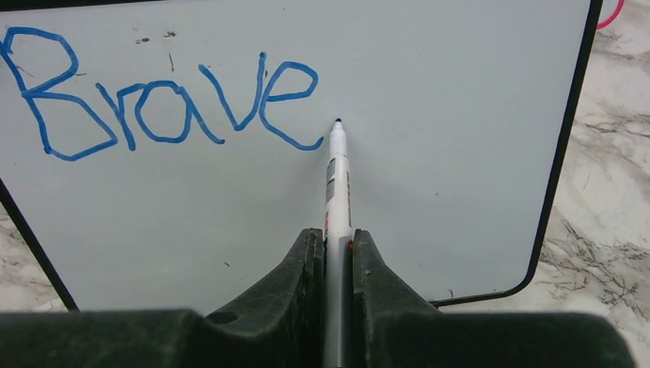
The Euclidean distance from the spot at [53, 172] to the marker seen at [337, 175] measures 146 millimetres.
Weighing the spot at [67, 110] against the spot at [457, 257] for camera distance, the nearer is the spot at [67, 110].
Of the spot at [228, 210] and the spot at [317, 89], the more remote from the camera is the spot at [228, 210].
In camera coordinates, the marker seen at [337, 175] has a depth of 169 millimetres.
The distance from the camera to the spot at [46, 343] is 34 millimetres.
From the viewpoint of this photo, the spot at [398, 207] is 230 millimetres away.
In this image, the depth of the spot at [53, 172] is roughly 212 millimetres.
